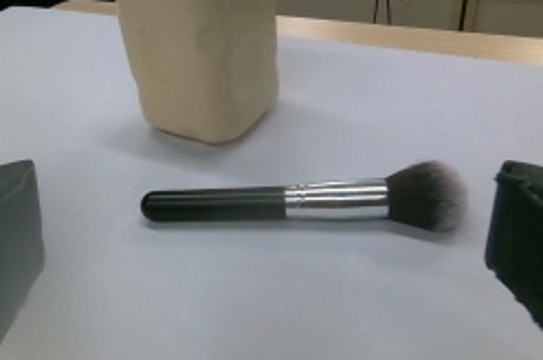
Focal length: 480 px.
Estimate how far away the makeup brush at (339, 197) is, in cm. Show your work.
Real span ≈ 15.8 cm
Endpoints: (143, 197), (460, 197)
Span in pixels = 460 − 143 = 317 px
Distance from the camera = focal length × real span ÷ span in pixels = 480 × 15.8 ÷ 317 = 23.9 cm
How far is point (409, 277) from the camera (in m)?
0.211
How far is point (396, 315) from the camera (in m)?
0.197
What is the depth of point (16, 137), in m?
0.361
